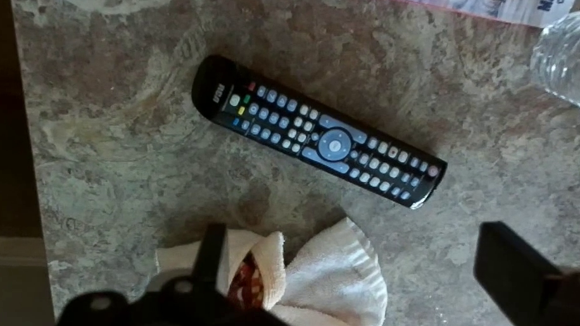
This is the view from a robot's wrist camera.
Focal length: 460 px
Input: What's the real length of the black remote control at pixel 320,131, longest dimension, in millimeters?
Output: 214 mm
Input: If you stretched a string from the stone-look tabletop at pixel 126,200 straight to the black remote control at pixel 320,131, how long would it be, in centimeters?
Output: 17.5 cm
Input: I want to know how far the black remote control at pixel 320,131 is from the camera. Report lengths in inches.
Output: 13.9 in
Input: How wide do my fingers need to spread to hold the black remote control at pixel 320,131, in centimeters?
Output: 4.6 cm
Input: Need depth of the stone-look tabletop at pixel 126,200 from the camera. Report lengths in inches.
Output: 15.6 in
